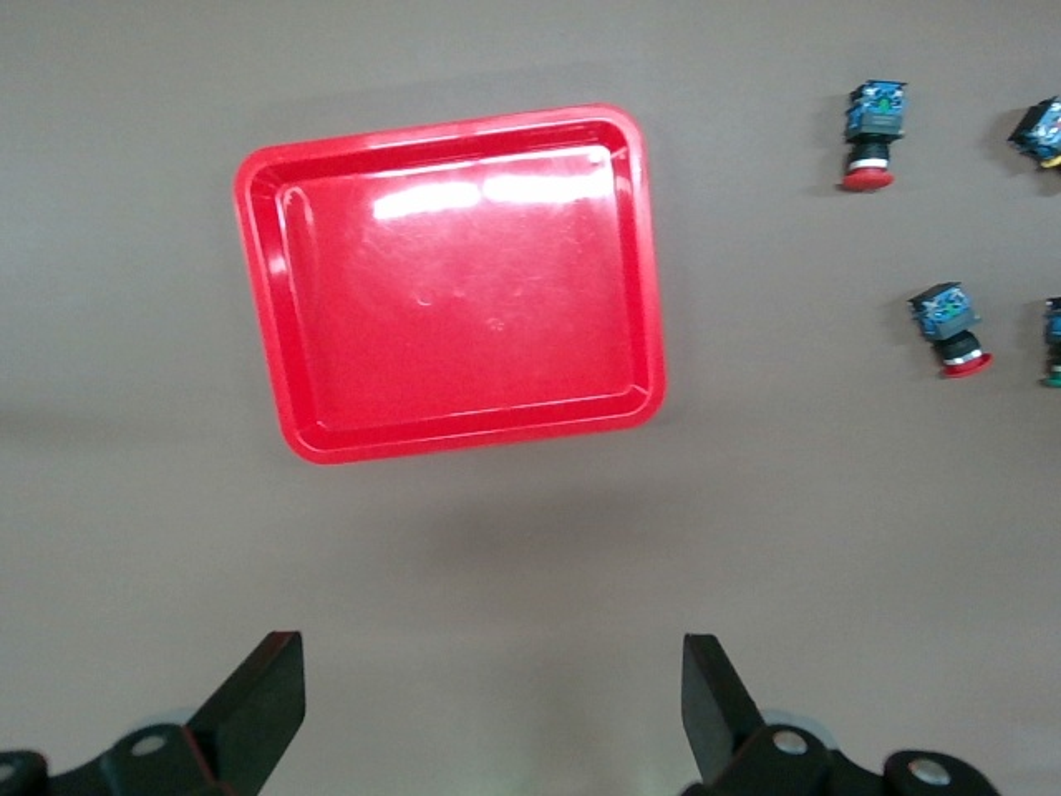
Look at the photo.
Measured across, the red tray at (455, 274) comes to 33.0 centimeters.
The red tray at (455, 274) sits 55.3 centimeters from the camera.
